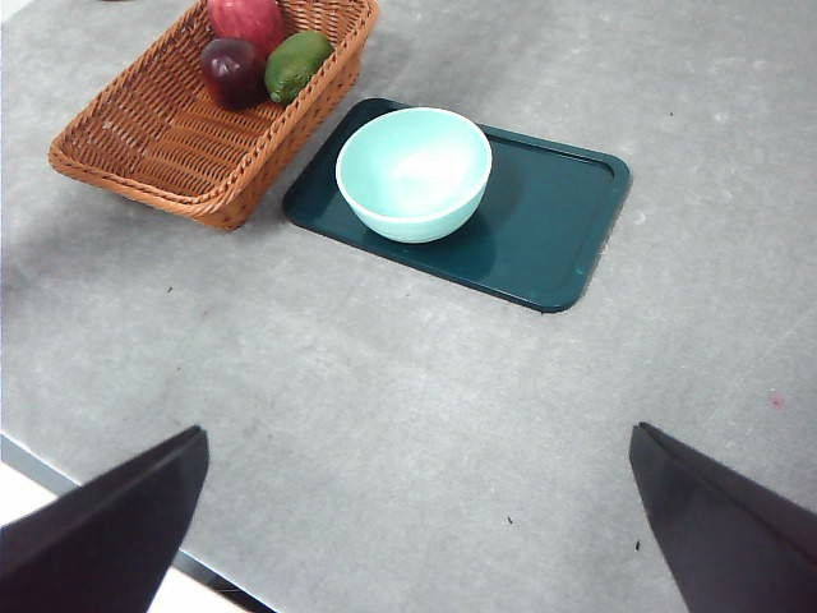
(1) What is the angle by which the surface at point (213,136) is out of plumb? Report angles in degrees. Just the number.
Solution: 88
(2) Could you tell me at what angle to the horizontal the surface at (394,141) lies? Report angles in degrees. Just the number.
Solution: 63
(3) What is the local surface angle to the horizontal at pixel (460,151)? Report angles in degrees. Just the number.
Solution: 61
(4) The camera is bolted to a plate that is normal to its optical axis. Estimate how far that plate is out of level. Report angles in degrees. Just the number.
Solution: 32
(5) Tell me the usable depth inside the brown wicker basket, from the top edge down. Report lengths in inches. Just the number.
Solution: 2.1
